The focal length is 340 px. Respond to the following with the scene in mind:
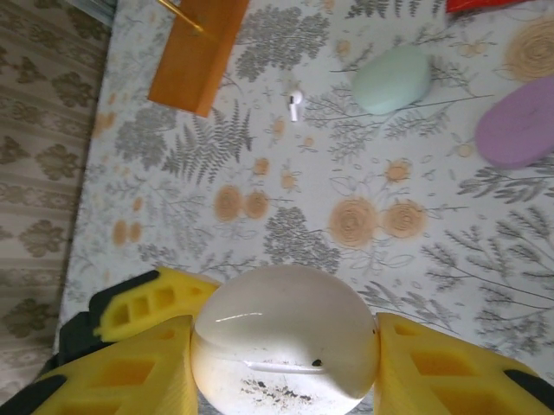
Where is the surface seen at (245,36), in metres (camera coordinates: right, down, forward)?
(-0.040, -0.200, 0.394)

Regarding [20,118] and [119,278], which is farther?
[20,118]

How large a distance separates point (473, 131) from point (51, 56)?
0.701 meters

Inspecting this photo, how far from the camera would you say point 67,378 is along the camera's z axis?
6.6 centimetres

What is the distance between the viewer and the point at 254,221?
34.2 cm

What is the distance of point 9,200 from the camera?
56.8cm

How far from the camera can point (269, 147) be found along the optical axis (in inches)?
13.60

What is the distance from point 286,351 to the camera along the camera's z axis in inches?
3.18

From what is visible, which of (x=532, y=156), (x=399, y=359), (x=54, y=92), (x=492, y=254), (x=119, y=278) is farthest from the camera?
(x=54, y=92)

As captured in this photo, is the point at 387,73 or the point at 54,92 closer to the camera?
the point at 387,73

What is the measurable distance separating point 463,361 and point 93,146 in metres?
0.647

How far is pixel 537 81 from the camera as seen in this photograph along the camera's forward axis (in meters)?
0.197

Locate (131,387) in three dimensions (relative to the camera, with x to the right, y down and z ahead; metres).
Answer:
(-0.028, 0.034, 0.063)

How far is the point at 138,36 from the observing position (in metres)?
0.552

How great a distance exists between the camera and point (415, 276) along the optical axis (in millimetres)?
245

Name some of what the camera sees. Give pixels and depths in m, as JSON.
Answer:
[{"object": "white case", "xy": [286, 324], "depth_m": 0.082}, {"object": "board", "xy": [195, 52], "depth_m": 0.423}, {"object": "mint case", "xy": [391, 80], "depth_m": 0.252}]

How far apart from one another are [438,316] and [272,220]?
165 millimetres

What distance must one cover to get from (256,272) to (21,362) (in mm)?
722
